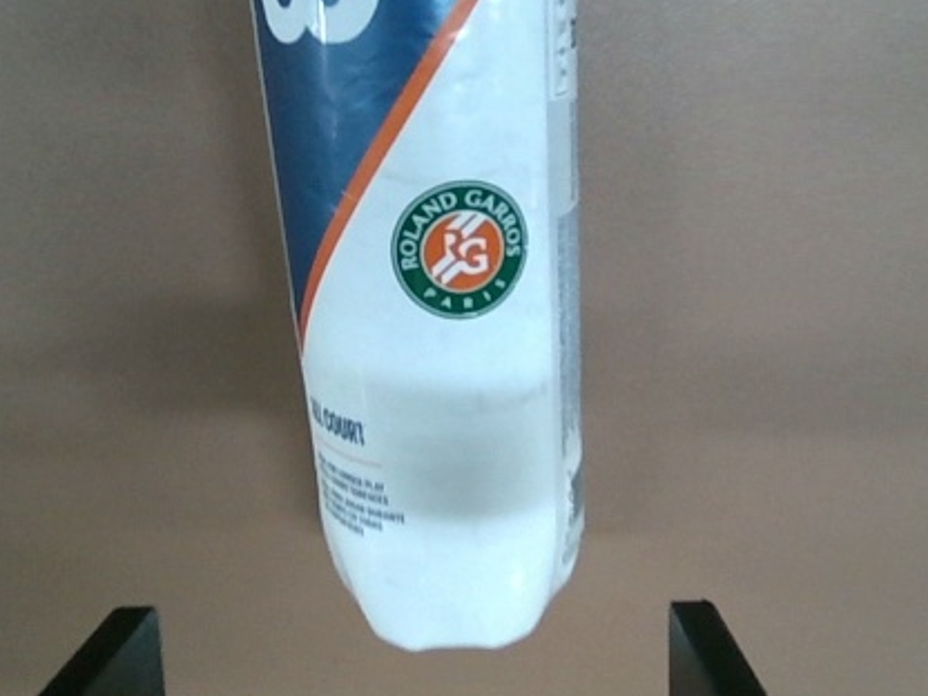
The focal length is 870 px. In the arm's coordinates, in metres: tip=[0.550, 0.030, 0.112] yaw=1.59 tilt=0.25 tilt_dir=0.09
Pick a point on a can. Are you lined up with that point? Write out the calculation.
Can: at (424, 279)
Where the gripper would land: (422, 485)
Offset right in the image: about 0.002 m
Offset up in the image: about 0.053 m
Image right, in the arm's axes = (cos(yaw), sin(yaw)) = (cos(1.59), sin(1.59)) = (-0.019, 1.000)
Image up, in the arm's axes = (-sin(yaw), cos(yaw)) = (-1.000, -0.019)
Move = offset right * image right + offset up * image up = 0.002 * (-0.019, 1.000) + 0.053 * (-1.000, -0.019) = (-0.053, 0.001) m
Goal = tip + move = (0.550, 0.030) + (-0.053, 0.001) = (0.497, 0.031) m
Length of the move = sqrt((-0.053)^2 + 0.001^2) = 0.053 m
Lined up (within 0.02 m)? 0.053 >= 0.02, so no
